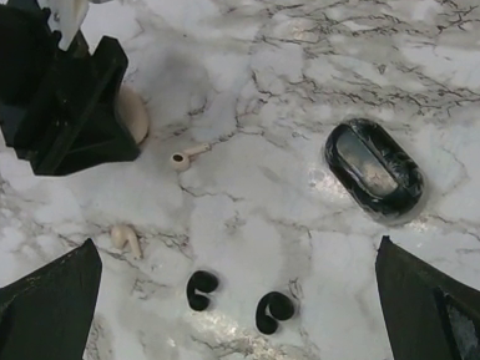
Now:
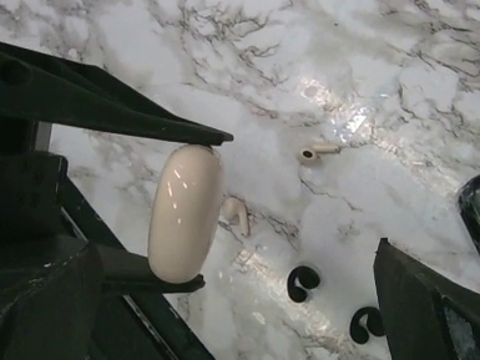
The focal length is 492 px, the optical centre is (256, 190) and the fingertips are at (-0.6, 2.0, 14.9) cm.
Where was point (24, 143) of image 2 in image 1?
out of view
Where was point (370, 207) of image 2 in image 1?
[251, 193]
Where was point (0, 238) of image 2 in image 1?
out of view
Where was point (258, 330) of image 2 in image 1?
[170, 355]
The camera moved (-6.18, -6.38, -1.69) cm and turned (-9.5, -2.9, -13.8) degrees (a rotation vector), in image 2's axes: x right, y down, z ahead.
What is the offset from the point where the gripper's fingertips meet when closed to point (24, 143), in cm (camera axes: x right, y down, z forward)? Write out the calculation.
In image 1: out of view, so can't triangulate
Estimated depth ≈ 21.2 cm
Right of the camera = (x - centre x) × depth / focal length = (24 - 256) × 21.2 / 492 = -10.0 cm
Down from the camera = (y - centre y) × depth / focal length = (143 - 190) × 21.2 / 492 = -2.0 cm
Offset = (right, down, depth) - fingertips = (-10.0, -2.0, 21.2) - (-0.6, 2.0, 14.9) = (-9.4, -4.0, 6.3) cm
Would the fingertips close on that exact spot? no
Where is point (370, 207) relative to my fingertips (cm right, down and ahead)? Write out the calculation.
In image 1: (251, 193)
Lens distortion: small
Corrected for the turn = (251, 193) rotated by (9.5, 2.9, 13.8) degrees = (285, 113)
Parallax in y = 113 - 207 = -94 px
Pixels from centre = 113 - 190 = -77 px
Depth = (focal length × move down - pixels from centre × move ahead) / parallax = (492 × (-6.38) - (-77) × (-1.69)) / (-94) = (-3138.96 - 130.13) / (-94) = -3269.09 / (-94) = 34.8 cm
Right of the camera = (x - centre x) × depth / focal length = (370 - 256) × 34.8 / 492 = 8.1 cm
Down from the camera = (y - centre y) × depth / focal length = (207 - 190) × 34.8 / 492 = 1.2 cm
Offset = (right, down, depth) - fingertips = (8.1, 1.2, 34.8) - (-0.6, 2.0, 14.9) = (8.7, -0.8, 19.9) cm
Would the fingertips close on that exact spot? no
